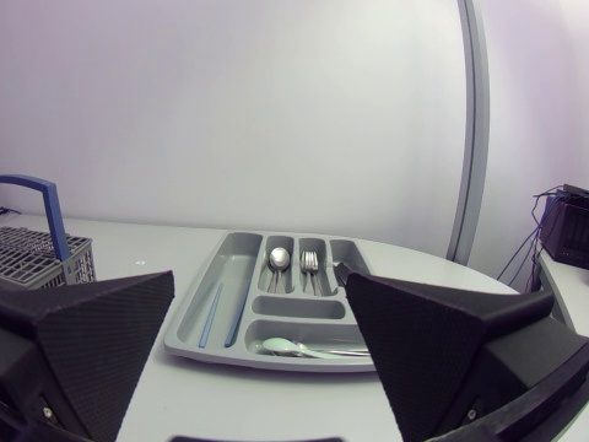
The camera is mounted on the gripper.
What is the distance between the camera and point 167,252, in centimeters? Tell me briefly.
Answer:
Point 167,252 appears at a camera distance of 58.3 cm.
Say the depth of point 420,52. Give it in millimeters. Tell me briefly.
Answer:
Point 420,52 lies at roughly 722 mm from the camera.
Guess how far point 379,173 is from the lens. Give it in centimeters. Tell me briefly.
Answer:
Point 379,173 has a depth from the camera of 81.9 cm.
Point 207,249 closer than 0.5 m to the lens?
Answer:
no
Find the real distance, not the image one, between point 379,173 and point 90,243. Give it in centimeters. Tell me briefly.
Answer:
The direct distance between point 379,173 and point 90,243 works out to 76.5 cm.
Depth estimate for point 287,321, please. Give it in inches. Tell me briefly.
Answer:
From the lens, point 287,321 is about 13.0 in away.
